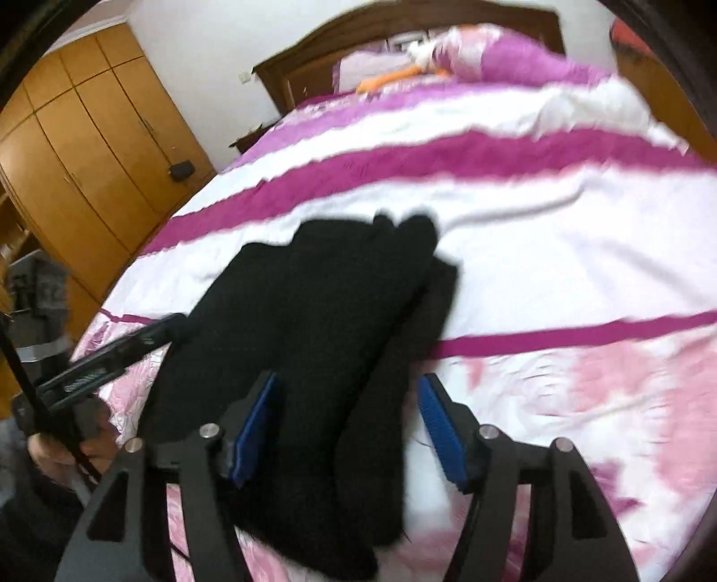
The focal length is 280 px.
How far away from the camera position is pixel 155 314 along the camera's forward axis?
1.125 feet

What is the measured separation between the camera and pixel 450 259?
204mm

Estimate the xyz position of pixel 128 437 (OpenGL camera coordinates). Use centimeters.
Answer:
(-25.3, -15.4, -21.4)

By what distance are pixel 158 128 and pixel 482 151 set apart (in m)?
2.51

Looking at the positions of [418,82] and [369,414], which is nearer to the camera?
[369,414]

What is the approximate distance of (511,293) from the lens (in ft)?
0.55

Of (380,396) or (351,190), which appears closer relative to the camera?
(380,396)

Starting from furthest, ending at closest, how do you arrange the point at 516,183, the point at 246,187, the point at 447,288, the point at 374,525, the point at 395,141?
1. the point at 246,187
2. the point at 395,141
3. the point at 516,183
4. the point at 447,288
5. the point at 374,525

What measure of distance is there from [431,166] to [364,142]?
214 millimetres

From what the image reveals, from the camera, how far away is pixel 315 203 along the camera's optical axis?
339 millimetres

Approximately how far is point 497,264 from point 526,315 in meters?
0.05

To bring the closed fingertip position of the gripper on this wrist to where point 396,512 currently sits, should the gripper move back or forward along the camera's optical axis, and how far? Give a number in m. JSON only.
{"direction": "back", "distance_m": 0.023}

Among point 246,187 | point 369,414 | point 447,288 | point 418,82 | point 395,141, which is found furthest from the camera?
point 418,82

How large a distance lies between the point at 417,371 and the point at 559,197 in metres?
0.22

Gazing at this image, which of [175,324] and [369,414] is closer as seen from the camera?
[369,414]

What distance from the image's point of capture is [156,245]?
66.7 centimetres

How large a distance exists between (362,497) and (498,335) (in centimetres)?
12.3

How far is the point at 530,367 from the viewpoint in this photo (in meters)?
0.13

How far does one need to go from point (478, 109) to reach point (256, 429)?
553 mm

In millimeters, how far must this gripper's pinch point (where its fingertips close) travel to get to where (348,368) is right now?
9

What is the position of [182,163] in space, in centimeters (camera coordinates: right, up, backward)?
(-138.9, 120.3, -179.9)

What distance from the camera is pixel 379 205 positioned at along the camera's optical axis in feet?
0.94

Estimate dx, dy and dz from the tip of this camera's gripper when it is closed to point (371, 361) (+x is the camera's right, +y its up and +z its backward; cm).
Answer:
(1.2, 0.6, -1.5)

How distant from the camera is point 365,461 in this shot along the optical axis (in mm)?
118

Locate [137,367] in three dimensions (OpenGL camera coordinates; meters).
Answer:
(-0.283, -0.084, -0.286)

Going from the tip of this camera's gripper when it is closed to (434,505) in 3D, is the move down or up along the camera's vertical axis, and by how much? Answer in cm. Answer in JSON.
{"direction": "down", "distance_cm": 6.7}

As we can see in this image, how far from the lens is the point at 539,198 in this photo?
0.665 feet
